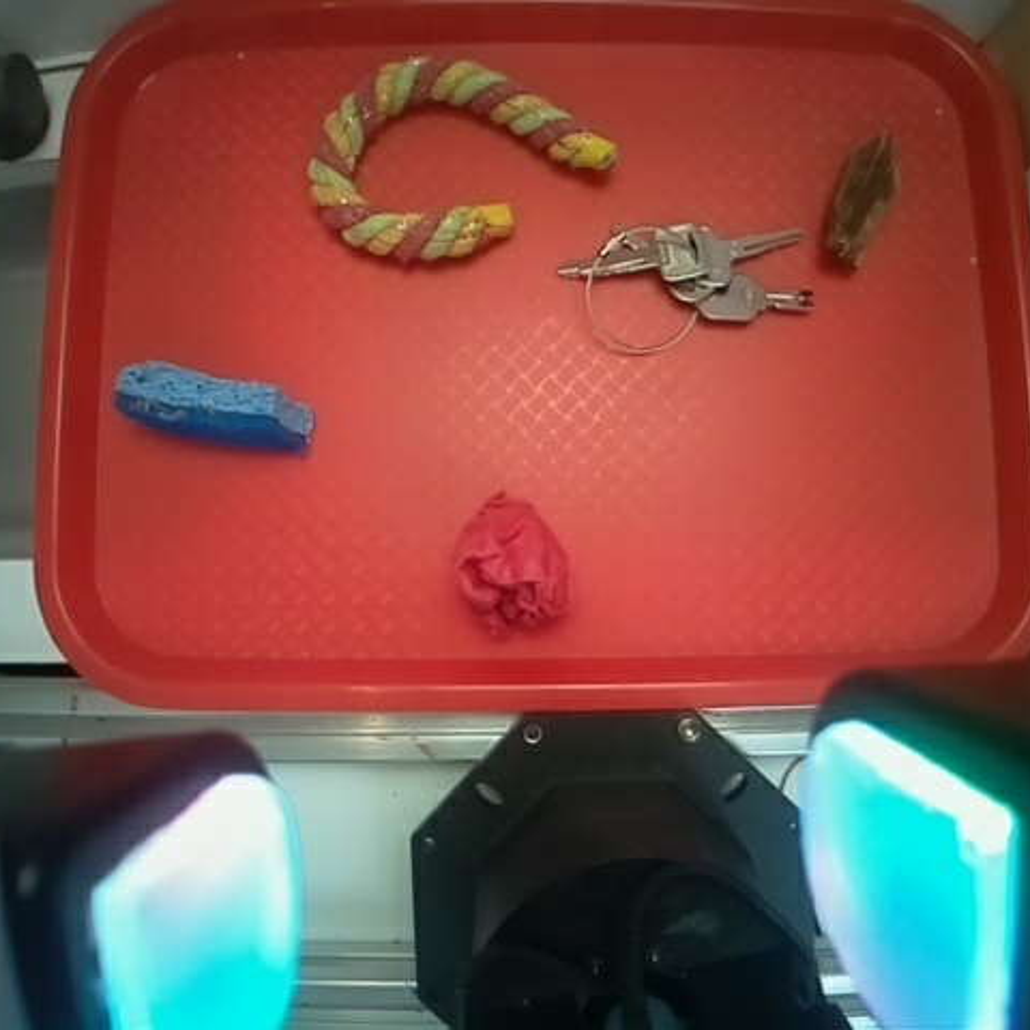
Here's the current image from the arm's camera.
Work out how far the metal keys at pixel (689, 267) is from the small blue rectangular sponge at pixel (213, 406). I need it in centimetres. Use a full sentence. A straight line from the metal keys at pixel (689, 267) to the small blue rectangular sponge at pixel (213, 406) would be 19.1 centimetres long.
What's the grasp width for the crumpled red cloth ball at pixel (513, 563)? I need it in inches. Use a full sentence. Width-wise, the crumpled red cloth ball at pixel (513, 563) comes in at 1.5 inches.
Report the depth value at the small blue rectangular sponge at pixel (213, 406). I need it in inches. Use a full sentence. Measured from the camera, the small blue rectangular sponge at pixel (213, 406) is 10.0 inches away.
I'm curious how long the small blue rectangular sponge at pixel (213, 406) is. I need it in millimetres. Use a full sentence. Based on the photo, the length of the small blue rectangular sponge at pixel (213, 406) is estimated at 74 millimetres.
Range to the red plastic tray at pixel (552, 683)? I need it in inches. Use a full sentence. Relative to the camera, the red plastic tray at pixel (552, 683) sits at a depth of 10.6 inches.
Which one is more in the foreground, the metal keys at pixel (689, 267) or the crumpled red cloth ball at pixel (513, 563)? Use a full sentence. Out of the metal keys at pixel (689, 267) and the crumpled red cloth ball at pixel (513, 563), closest to the camera is the crumpled red cloth ball.
